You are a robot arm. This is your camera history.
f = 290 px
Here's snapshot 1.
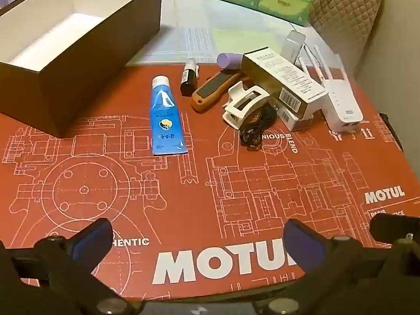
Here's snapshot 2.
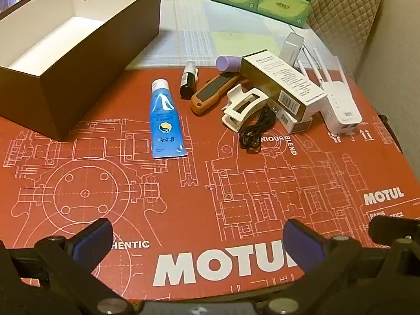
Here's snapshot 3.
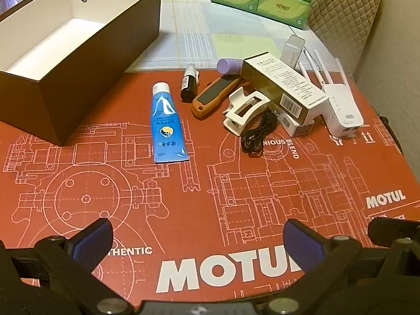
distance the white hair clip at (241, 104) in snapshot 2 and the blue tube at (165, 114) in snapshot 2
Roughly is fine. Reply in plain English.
About 12 cm, straight-line.
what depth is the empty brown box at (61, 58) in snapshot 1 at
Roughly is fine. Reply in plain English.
Close to 32 cm.
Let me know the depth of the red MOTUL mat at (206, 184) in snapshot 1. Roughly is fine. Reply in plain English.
36 cm.
